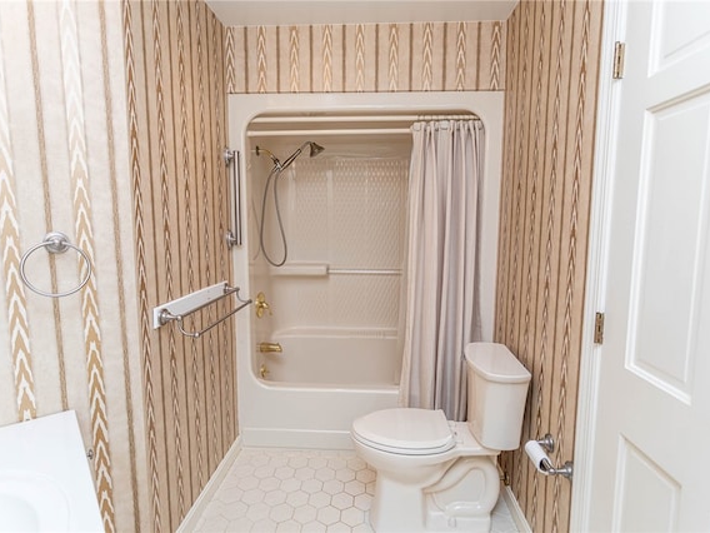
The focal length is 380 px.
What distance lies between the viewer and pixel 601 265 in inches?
43.2

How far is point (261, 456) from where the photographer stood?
7.14 ft

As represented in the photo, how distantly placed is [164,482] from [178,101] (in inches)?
58.4

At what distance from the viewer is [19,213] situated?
1.06m

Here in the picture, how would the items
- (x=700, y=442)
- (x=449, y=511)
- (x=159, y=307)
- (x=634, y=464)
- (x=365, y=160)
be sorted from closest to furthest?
(x=700, y=442) < (x=634, y=464) < (x=159, y=307) < (x=449, y=511) < (x=365, y=160)

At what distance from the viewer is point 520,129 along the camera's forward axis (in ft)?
5.75

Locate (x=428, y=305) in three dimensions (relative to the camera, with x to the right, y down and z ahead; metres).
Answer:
(0.39, 0.21, 2.04)

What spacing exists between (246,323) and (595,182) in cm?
182

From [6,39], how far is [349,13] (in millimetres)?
1422

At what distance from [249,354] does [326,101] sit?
1.48m

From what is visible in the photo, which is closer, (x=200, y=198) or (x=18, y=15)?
(x=18, y=15)

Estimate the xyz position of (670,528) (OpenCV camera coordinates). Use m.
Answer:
(0.69, 0.57, 0.83)

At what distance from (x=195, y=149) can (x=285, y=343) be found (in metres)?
1.65

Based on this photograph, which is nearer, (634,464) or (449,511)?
(634,464)

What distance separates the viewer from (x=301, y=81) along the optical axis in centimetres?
206

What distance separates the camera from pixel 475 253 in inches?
80.4

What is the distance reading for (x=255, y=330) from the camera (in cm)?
255

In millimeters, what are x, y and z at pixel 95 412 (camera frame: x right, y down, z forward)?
(-828, 465, 1227)

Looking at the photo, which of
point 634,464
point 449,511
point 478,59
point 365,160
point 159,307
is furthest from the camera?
point 365,160

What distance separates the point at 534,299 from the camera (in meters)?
1.57

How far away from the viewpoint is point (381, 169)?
294 cm

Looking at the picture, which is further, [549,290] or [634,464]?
[549,290]

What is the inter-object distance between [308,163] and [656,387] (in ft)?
8.46
